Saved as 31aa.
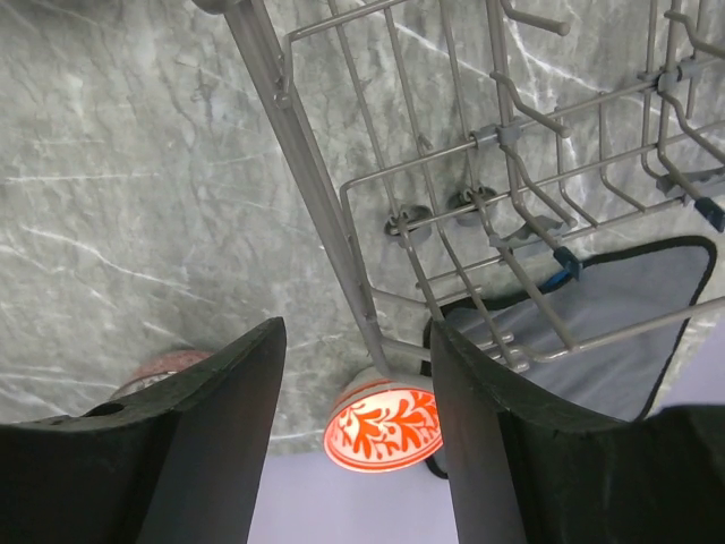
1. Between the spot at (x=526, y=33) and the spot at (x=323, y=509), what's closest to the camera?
spot at (x=526, y=33)
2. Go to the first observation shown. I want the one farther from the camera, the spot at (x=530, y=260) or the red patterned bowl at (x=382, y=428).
red patterned bowl at (x=382, y=428)
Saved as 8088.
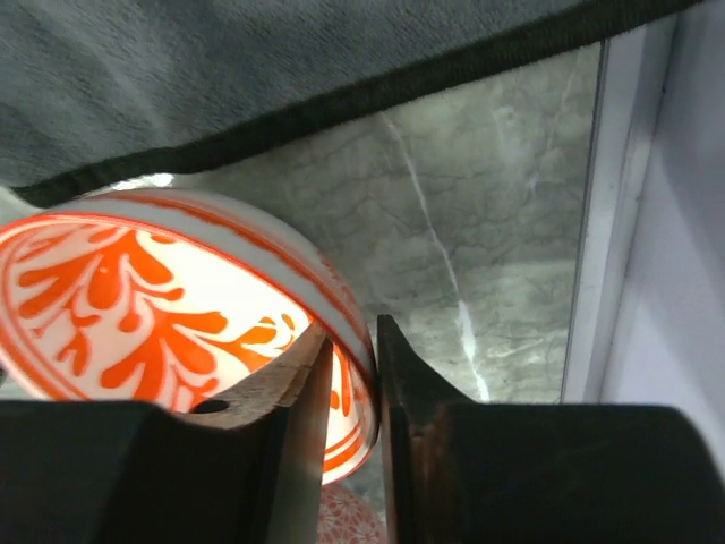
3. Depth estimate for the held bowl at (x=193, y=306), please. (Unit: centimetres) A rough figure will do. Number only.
17
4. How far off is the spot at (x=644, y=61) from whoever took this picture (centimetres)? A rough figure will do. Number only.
11
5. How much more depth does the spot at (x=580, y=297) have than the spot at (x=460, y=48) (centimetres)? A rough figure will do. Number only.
5
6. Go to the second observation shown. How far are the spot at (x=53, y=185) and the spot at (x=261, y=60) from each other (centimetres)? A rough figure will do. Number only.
9
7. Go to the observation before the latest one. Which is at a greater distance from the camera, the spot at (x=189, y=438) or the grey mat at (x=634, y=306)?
grey mat at (x=634, y=306)
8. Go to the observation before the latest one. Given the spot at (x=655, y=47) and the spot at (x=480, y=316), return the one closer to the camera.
spot at (x=655, y=47)
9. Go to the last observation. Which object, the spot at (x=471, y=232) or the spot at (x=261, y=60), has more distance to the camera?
spot at (x=471, y=232)
